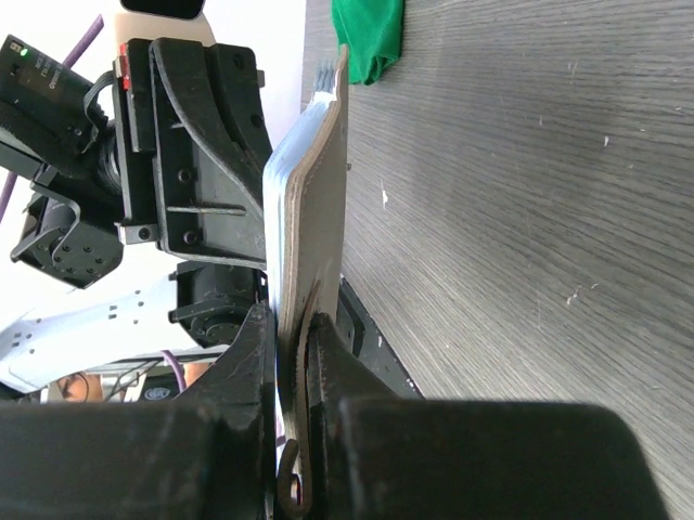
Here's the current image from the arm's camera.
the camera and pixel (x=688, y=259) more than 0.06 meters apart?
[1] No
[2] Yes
[2] Yes
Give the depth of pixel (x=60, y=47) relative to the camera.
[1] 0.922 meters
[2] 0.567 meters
[2] 0.567 meters
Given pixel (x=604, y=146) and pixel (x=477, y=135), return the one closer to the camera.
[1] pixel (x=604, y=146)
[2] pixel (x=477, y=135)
[1] pixel (x=604, y=146)
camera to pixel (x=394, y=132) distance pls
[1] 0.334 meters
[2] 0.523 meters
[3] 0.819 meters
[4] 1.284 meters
[1] 0.334 meters
